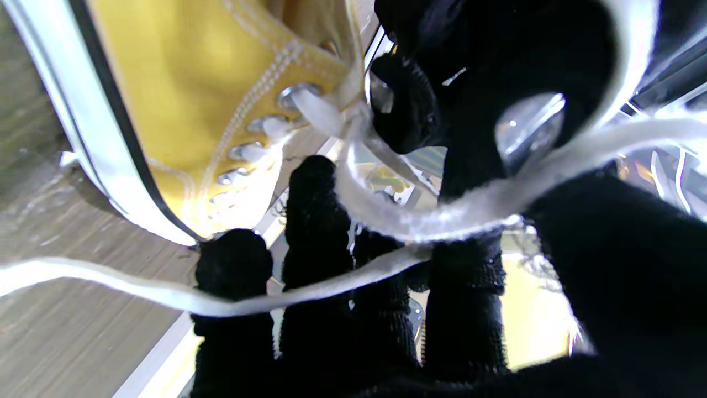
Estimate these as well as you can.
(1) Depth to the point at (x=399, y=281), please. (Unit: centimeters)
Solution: Its depth is about 11.6 centimeters.
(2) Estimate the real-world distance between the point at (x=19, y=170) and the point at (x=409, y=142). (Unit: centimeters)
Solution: Approximately 12.5 centimeters.
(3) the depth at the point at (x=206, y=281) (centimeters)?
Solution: The depth is 8.6 centimeters.
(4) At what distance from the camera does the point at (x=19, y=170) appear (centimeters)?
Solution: 9.2 centimeters or so.
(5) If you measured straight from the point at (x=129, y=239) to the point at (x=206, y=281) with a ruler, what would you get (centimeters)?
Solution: Close to 12.5 centimeters.
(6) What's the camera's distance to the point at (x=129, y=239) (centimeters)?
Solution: Somewhere near 17.5 centimeters.
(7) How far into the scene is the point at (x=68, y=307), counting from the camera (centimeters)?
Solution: About 16.2 centimeters.
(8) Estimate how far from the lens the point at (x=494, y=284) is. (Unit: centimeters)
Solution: 10.1 centimeters.
